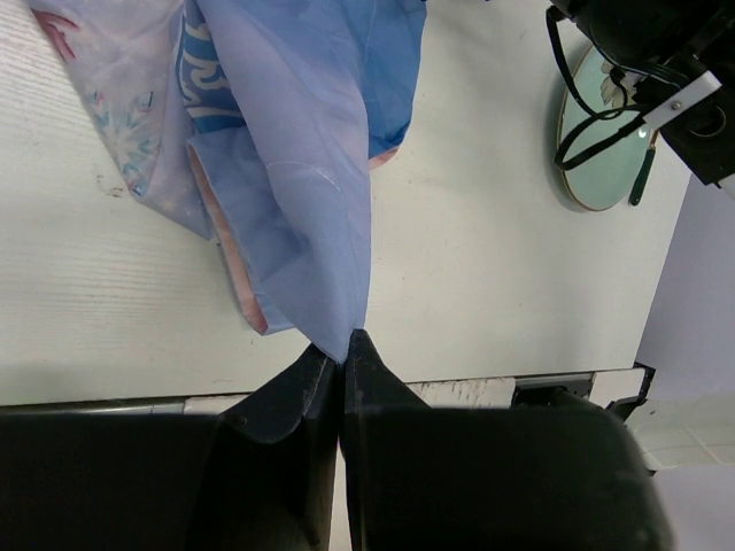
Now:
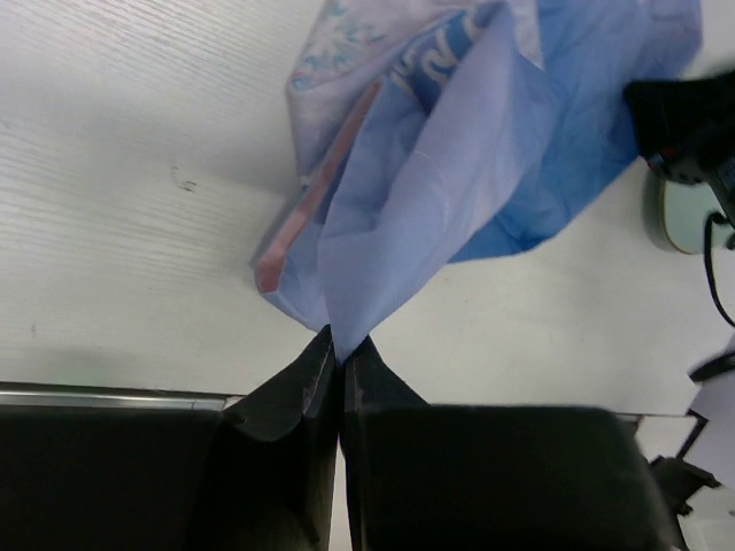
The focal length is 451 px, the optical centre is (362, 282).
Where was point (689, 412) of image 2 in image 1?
[636, 364]
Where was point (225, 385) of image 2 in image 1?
[182, 386]
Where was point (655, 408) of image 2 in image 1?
[603, 361]
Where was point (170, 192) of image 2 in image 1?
[99, 199]
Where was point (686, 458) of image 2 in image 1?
[643, 407]
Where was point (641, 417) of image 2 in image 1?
[593, 373]
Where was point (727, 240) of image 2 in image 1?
[630, 195]
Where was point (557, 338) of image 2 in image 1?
[498, 304]
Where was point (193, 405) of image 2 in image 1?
[152, 410]
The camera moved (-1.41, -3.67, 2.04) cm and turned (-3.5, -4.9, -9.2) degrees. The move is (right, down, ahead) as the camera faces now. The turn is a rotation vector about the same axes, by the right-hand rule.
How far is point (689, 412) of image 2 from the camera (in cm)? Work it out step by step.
Same point in image 1: (636, 364)
Lens distortion: small
Corrected for the turn = (636, 364) rotated by (3.5, 4.9, 9.2) degrees = (672, 387)
Shift in y = 387 - 412 = -25 px
Pixels from centre = 387 - 282 = 105 px
Depth = (focal length × move down - pixels from centre × move ahead) / shift = (451 × (-3.67) - 105 × 2.04) / (-25) = (-1655.17 - 214.2) / (-25) = -1869.37 / (-25) = 74.8 cm
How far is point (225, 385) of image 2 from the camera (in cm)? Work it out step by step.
Same point in image 1: (182, 386)
Lens distortion: small
Corrected for the turn = (182, 386) rotated by (3.5, 4.9, 9.2) degrees = (215, 329)
Shift in y = 329 - 385 = -56 px
Pixels from centre = 329 - 282 = 47 px
Depth = (focal length × move down - pixels from centre × move ahead) / shift = (451 × (-3.67) - 47 × 2.04) / (-56) = (-1655.17 - 95.88) / (-56) = -1751.05 / (-56) = 31.3 cm
